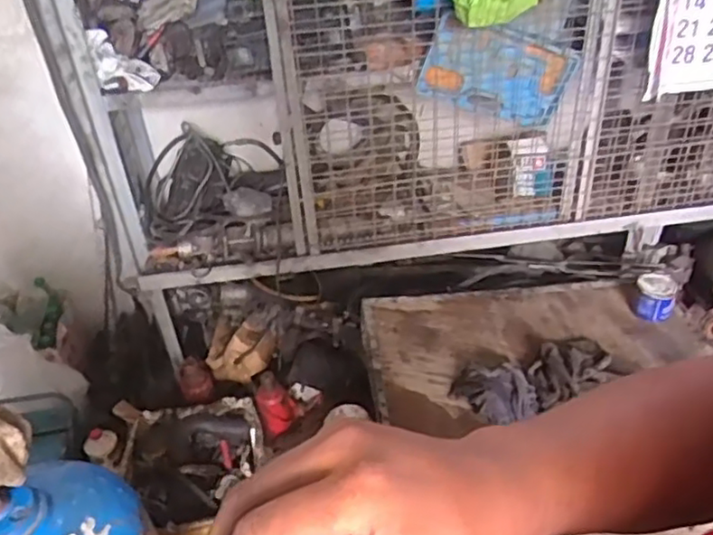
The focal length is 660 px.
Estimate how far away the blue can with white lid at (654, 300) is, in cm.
173.0
